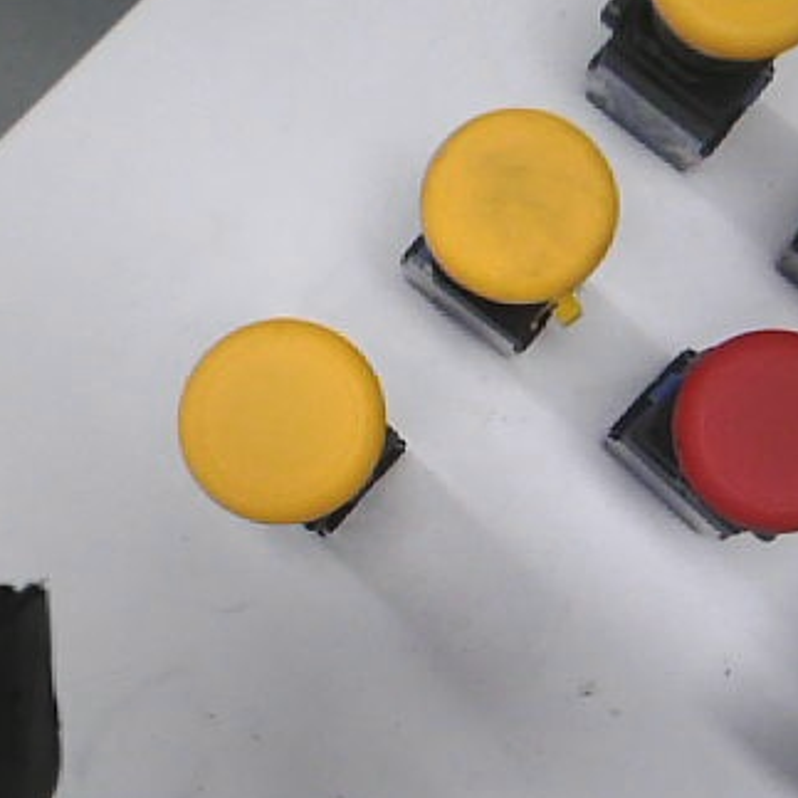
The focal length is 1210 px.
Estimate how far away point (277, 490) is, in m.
0.22
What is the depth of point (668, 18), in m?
0.24
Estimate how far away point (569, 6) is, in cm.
31.4
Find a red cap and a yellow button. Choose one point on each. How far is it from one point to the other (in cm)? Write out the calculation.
Red cap: at (777, 421), depth ≈ 22.9 cm
Yellow button: at (282, 403), depth ≈ 22.2 cm
Gap in the image plane ≈ 9.2 cm
Depth gap = 22.9 − 22.2 = 0.7 cm
Distance = √(gap in the image plane² + depth gap²) = √(9.2² + 0.7²) = 9.2 cm
